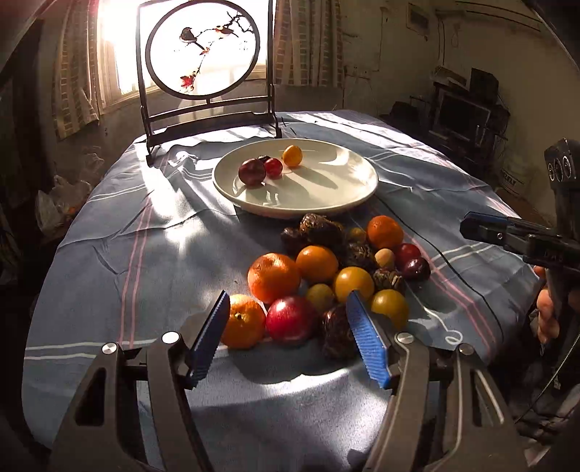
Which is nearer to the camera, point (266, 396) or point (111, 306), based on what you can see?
point (266, 396)

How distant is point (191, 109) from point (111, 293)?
488 mm

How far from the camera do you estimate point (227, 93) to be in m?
1.01

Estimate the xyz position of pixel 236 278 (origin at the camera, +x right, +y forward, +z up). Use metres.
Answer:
(-0.051, 0.214, -0.039)

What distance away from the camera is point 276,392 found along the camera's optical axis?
123mm

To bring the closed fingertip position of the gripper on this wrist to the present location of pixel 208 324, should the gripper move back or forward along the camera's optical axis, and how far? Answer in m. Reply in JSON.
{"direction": "back", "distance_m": 0.045}

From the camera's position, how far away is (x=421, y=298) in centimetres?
18.9

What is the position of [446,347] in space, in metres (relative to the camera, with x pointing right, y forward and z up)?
(0.137, 0.140, -0.094)

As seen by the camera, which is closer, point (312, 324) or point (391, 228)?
point (312, 324)

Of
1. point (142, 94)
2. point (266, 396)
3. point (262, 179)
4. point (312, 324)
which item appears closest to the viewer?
point (266, 396)

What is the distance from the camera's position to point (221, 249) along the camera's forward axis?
0.785 feet

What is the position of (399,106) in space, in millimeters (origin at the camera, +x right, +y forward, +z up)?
(731, 1143, 863)

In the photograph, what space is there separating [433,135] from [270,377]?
4.645ft

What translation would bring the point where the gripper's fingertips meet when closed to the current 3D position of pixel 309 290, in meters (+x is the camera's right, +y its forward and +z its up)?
(0.019, 0.055, -0.009)

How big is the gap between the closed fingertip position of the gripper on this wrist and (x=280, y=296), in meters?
0.05

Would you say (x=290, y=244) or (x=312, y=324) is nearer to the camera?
(x=312, y=324)

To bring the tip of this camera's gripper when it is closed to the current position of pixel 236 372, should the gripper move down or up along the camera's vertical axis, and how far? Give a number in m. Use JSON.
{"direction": "down", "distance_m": 0.067}

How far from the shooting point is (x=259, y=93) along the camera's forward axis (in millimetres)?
1057

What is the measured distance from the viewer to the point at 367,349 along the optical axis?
8.3 cm

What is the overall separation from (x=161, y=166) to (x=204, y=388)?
453 millimetres

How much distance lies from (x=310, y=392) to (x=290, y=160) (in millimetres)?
344

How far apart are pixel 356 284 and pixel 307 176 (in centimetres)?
23.7

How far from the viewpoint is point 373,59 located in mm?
1065

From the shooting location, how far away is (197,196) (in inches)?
11.73

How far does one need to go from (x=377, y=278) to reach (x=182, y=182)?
31.6cm

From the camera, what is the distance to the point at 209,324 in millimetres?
86

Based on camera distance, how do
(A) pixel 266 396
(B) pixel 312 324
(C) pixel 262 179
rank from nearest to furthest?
1. (A) pixel 266 396
2. (B) pixel 312 324
3. (C) pixel 262 179
